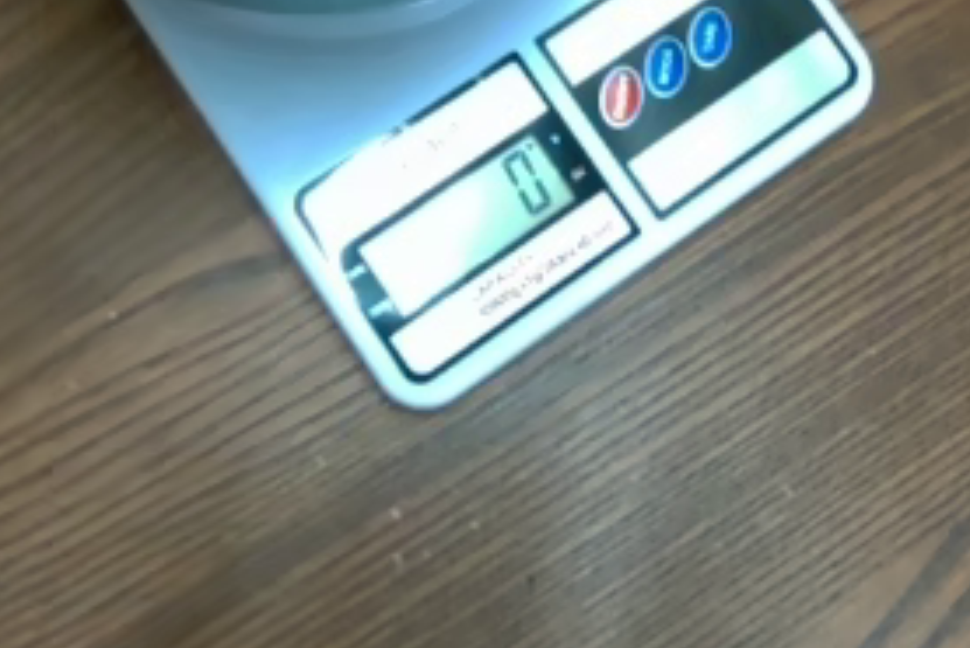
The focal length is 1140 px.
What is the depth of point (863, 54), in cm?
29.8
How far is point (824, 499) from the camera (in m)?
0.28
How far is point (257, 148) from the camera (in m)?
0.28
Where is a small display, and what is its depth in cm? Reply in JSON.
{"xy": [513, 194], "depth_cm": 28.3}
